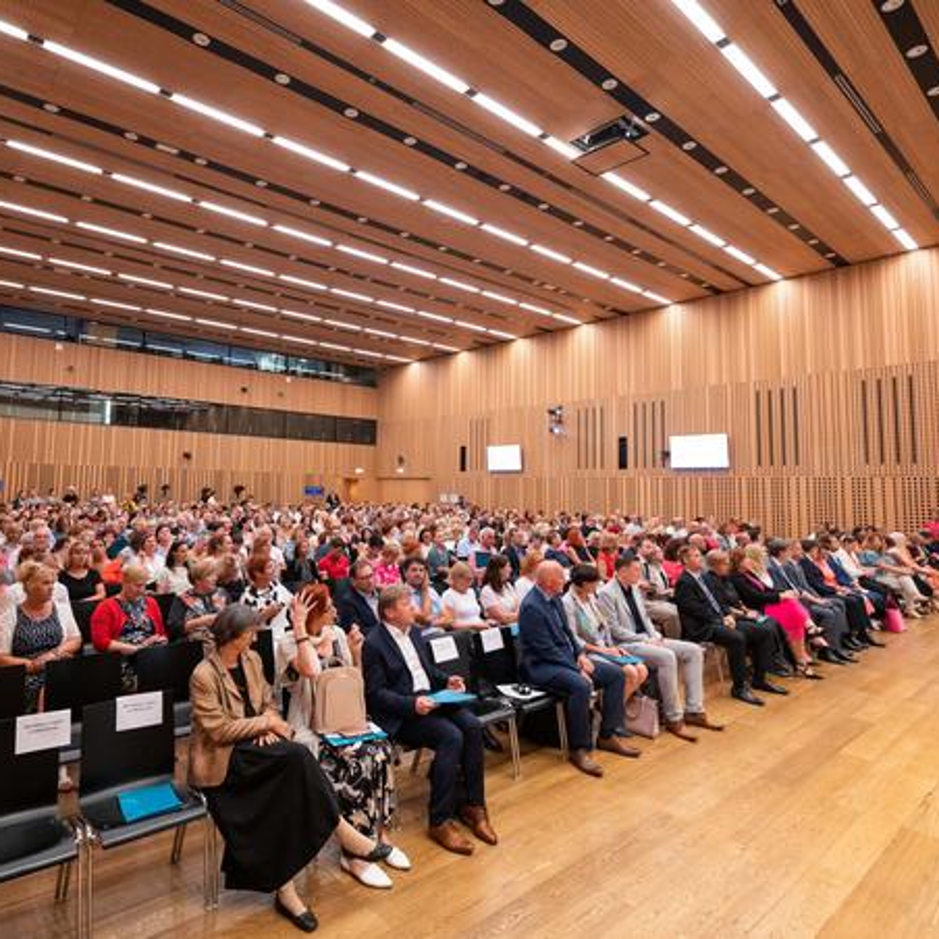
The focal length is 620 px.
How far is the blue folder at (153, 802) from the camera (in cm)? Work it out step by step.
Endpoints: (119, 809), (178, 795)
Actual size ≈ 25.5 cm
Size in pixels = √((178 − 119)² + (809 − 795)²) = 61 px
Distance = focal length × actual size ÷ size in pixels = 620 × 25.5 ÷ 61 = 259.2 cm
